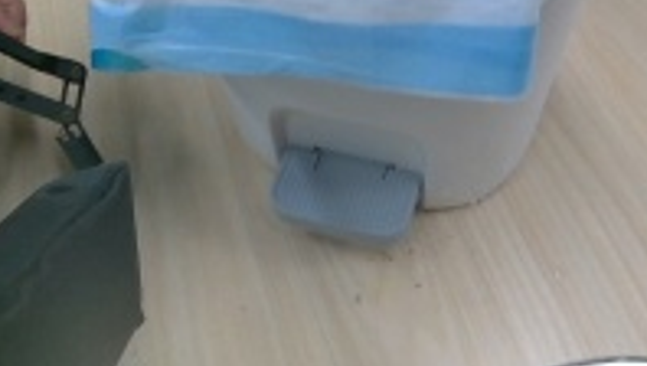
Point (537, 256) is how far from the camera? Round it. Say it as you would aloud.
Thirty-four centimetres.
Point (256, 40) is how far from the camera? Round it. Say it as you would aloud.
Twenty-one centimetres.
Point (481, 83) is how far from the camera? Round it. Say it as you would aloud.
Eighteen centimetres.
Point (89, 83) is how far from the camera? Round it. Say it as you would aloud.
Forty-two centimetres.
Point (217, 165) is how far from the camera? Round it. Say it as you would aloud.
Thirty-nine centimetres.
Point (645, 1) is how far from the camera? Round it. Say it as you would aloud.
Forty-three centimetres.
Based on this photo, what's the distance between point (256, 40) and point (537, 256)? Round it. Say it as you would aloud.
Twenty centimetres.
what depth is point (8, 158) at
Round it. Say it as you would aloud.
Forty centimetres.
